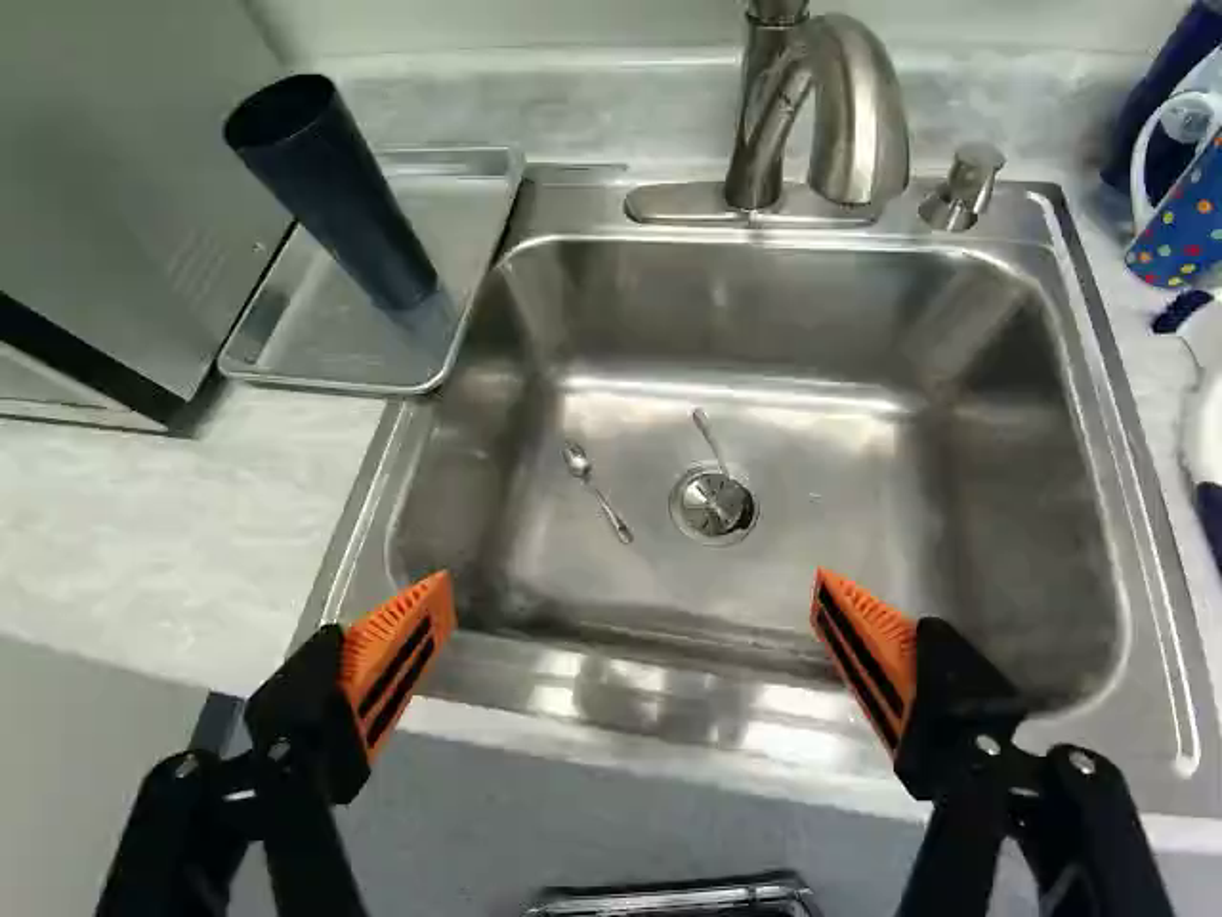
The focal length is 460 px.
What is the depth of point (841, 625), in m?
0.156
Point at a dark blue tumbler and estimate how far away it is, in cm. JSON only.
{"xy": [329, 188], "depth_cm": 34.2}
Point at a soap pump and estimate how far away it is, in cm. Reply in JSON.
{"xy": [965, 188], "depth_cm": 40.4}
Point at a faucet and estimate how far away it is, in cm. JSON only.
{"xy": [841, 115], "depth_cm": 22.6}
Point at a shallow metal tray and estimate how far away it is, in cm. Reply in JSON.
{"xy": [308, 375], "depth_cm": 43.5}
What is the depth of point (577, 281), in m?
0.529
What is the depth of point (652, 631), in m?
0.524
